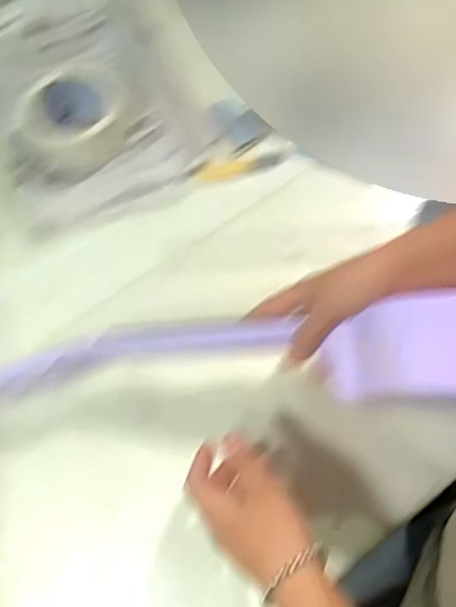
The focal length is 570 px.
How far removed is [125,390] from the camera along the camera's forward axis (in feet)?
1.69

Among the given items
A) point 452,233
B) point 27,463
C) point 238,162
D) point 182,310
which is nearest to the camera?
point 452,233

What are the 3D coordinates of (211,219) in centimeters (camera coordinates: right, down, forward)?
(-1.6, -8.9, 60.5)

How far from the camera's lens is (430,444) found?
473mm

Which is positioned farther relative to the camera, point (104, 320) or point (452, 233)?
point (104, 320)

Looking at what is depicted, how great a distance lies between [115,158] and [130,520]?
37.5 centimetres

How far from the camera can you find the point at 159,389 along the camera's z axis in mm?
518

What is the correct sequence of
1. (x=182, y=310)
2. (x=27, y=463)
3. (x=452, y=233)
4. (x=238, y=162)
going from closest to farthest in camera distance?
(x=452, y=233) < (x=27, y=463) < (x=182, y=310) < (x=238, y=162)

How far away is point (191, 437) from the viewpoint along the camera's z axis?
20.66 inches

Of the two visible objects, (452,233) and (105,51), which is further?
(105,51)

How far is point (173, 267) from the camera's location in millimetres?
579

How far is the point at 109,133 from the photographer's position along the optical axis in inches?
24.62

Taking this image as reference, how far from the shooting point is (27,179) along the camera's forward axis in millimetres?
626

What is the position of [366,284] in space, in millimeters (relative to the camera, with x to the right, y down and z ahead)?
(106, -14, 431)

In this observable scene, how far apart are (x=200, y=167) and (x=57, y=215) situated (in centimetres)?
16.3

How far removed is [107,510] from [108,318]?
0.583 ft

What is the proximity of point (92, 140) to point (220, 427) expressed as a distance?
0.34m

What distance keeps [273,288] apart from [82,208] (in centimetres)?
23.1

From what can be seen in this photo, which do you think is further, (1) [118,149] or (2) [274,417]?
(1) [118,149]

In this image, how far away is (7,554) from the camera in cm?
49.3

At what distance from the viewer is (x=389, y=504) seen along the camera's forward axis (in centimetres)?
46.2

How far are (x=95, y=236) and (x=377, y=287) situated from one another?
1.085 ft

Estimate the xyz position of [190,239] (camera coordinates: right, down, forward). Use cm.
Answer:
(-3.8, -6.7, 59.6)
